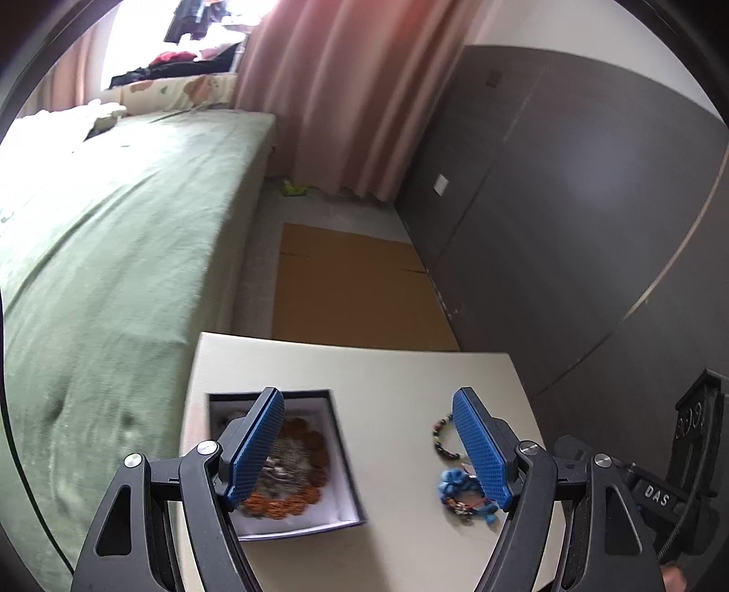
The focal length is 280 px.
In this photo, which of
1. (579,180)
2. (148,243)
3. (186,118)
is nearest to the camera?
(148,243)

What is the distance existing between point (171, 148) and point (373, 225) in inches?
41.96

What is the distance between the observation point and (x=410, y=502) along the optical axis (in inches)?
8.92

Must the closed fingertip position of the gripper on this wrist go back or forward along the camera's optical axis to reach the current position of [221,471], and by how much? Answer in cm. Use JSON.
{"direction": "back", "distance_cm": 6.5}

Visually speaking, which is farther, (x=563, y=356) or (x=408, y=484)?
(x=563, y=356)

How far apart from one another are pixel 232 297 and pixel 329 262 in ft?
1.790

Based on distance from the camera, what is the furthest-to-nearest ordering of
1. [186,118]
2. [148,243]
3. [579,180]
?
[186,118] > [579,180] > [148,243]

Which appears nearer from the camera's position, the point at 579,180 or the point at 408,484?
the point at 408,484

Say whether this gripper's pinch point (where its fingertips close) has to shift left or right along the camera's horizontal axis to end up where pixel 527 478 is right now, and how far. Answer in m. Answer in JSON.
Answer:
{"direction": "right", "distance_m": 0.045}

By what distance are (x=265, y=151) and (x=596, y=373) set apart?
1.291 meters

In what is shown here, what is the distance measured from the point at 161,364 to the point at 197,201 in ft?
1.179

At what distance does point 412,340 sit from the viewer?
3.197 ft

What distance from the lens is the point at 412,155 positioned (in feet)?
4.612

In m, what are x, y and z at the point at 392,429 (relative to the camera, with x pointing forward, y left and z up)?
(0.277, -0.026, -0.118)

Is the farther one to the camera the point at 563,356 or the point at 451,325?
the point at 451,325

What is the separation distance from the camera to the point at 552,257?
651 mm

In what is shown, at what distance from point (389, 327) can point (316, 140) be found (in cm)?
101.5

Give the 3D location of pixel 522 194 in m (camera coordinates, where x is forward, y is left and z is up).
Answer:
(0.747, -0.503, 0.394)

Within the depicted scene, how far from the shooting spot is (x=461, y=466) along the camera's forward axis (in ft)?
0.875

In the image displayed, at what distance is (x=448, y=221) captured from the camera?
3.759 feet

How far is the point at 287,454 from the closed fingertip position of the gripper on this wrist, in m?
0.140

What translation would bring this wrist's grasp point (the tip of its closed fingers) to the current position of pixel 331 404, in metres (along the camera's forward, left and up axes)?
(0.086, 0.028, -0.036)

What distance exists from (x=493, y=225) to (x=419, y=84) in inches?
34.97

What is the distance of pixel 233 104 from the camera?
1006mm

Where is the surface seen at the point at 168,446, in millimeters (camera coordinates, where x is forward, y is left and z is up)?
(190, 182, -120)

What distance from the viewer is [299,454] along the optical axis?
8.71 inches

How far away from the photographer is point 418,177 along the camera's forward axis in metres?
1.403
